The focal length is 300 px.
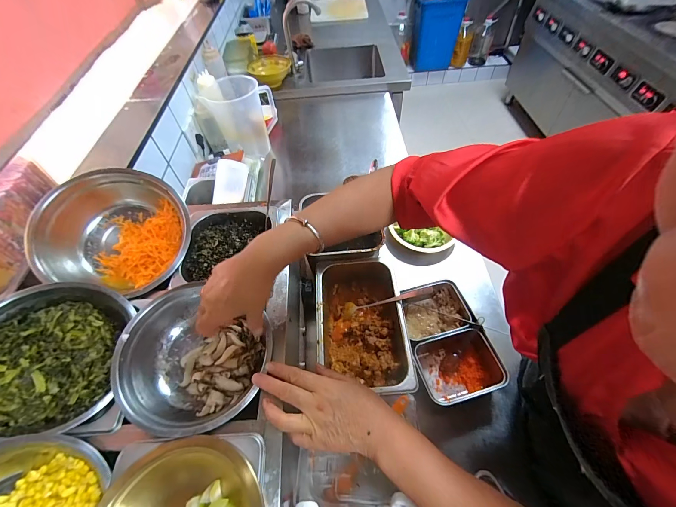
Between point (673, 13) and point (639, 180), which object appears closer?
point (639, 180)

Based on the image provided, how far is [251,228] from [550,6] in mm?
2500

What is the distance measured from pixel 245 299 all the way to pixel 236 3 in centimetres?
181.3

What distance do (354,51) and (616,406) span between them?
1717mm

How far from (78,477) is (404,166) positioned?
0.512m

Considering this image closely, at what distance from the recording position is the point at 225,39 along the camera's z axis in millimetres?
1351

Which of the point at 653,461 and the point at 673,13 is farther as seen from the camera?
the point at 673,13

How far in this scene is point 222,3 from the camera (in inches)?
53.35

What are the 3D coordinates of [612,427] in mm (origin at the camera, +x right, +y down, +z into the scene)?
(226, 143, 244)

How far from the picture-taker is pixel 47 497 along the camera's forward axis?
31.8 cm

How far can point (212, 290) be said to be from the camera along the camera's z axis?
335 millimetres

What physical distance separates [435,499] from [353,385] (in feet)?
0.429

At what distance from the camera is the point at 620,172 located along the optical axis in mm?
197

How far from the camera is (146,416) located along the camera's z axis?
341 millimetres

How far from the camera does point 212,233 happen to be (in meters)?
0.523

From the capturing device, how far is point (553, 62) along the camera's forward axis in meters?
1.806

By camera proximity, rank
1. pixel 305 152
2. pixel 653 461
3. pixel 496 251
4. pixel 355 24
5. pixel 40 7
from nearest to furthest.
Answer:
pixel 653 461 → pixel 496 251 → pixel 40 7 → pixel 305 152 → pixel 355 24

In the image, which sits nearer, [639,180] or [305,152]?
[639,180]

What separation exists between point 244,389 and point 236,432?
48 mm

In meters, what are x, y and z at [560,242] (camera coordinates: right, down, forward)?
(0.192, -0.010, 0.256)

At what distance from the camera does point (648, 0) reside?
148.5 cm

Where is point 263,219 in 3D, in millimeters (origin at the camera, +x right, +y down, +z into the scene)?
(-137, -62, 545)

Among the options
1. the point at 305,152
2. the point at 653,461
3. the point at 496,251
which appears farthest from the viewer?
the point at 305,152
